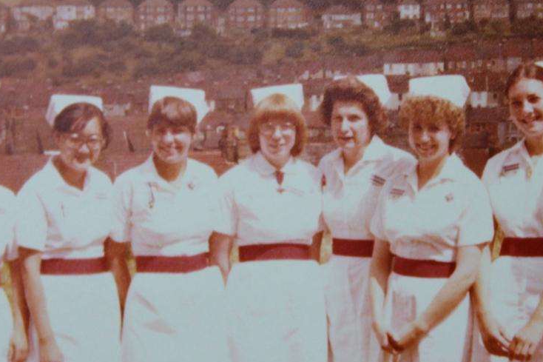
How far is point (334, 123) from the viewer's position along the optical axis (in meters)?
5.13

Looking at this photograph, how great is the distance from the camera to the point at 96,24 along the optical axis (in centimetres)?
2079

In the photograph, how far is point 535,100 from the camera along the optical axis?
4549 millimetres

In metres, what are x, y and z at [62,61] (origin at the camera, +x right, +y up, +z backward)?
(-4.82, 2.76, -22.40)

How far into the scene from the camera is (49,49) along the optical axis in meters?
22.7

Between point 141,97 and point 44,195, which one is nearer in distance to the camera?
point 44,195

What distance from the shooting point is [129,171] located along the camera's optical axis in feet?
15.9

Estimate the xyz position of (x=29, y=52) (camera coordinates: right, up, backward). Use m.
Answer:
(-5.70, 3.02, -22.84)

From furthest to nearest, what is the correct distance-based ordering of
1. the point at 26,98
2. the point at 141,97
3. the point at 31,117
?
1. the point at 26,98
2. the point at 31,117
3. the point at 141,97

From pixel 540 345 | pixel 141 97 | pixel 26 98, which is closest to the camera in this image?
pixel 540 345

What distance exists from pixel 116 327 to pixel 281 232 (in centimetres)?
96

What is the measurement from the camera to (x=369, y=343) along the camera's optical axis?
4.88 metres

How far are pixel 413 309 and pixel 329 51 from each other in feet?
30.2

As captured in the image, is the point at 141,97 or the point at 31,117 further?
the point at 31,117

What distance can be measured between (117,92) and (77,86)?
10.4 m

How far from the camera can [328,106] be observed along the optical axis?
5.20 m

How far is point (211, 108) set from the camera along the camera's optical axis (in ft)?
19.1

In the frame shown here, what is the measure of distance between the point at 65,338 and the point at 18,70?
18745 millimetres

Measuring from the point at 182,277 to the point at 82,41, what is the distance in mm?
17629

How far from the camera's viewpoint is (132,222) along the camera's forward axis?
479 centimetres

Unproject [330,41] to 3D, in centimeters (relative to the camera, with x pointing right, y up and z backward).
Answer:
(85, 201, -1412)

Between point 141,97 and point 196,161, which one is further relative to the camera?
point 141,97

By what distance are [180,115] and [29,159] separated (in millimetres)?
5592
